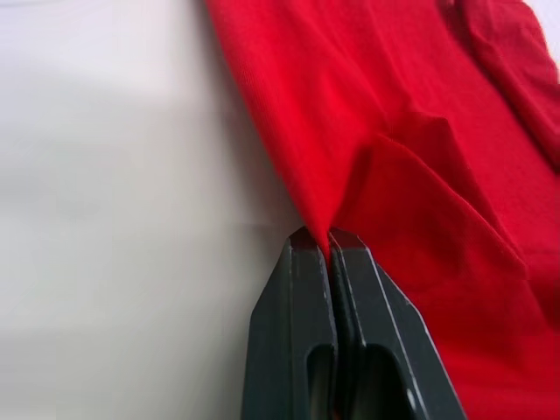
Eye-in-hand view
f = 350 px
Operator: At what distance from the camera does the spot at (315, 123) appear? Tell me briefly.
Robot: Somewhere near 4.2 inches.
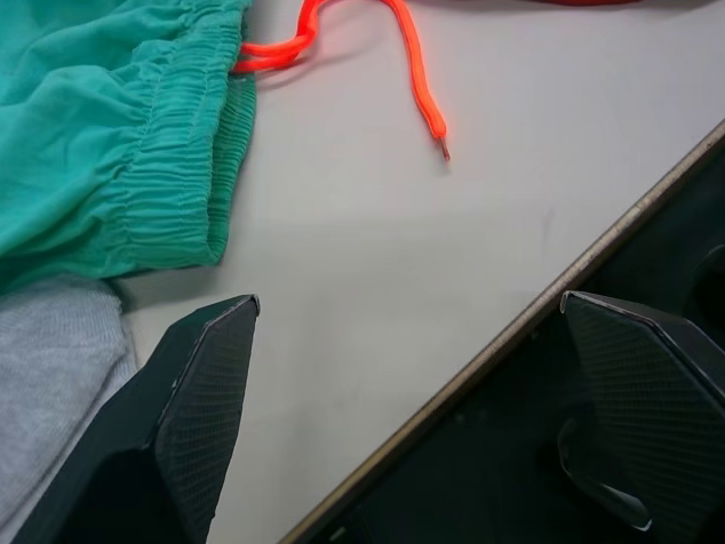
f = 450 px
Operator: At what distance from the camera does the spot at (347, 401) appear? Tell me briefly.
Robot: Somewhere near 5.3 inches.
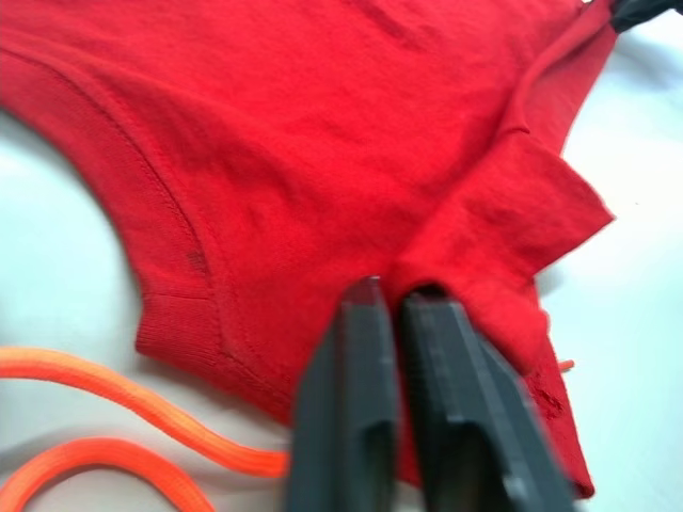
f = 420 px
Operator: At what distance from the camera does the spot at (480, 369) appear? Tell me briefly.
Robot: Somewhere near 2.5 inches.
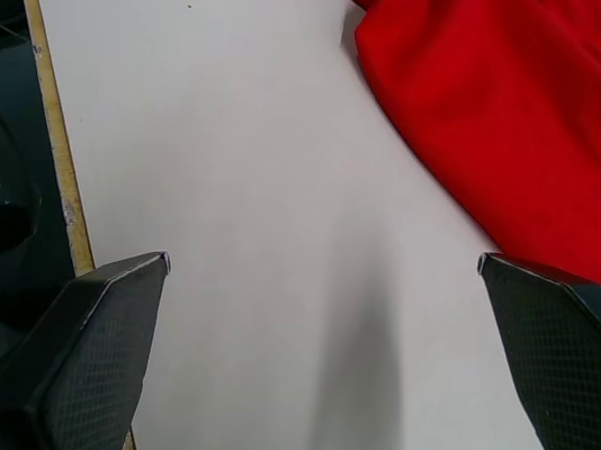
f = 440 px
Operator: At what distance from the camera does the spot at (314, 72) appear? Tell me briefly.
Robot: Somewhere near 7.0 inches.
